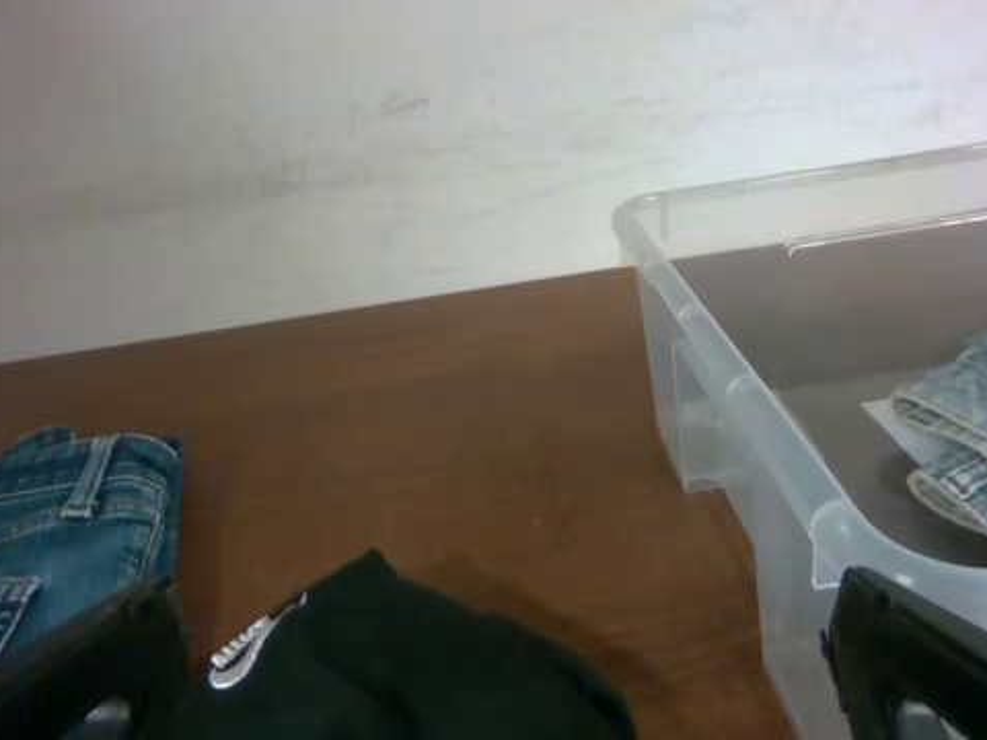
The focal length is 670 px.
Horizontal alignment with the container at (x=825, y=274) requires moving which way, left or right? right
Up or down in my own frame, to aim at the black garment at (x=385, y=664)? down
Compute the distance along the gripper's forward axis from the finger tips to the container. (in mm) 282
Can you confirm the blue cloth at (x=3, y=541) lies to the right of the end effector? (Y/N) N.
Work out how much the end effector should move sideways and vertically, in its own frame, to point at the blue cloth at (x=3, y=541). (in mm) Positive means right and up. (-256, -149)
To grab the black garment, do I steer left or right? left
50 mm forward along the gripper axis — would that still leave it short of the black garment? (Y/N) Y.
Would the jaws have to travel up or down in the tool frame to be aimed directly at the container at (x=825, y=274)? down
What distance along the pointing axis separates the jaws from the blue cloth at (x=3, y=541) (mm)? 188
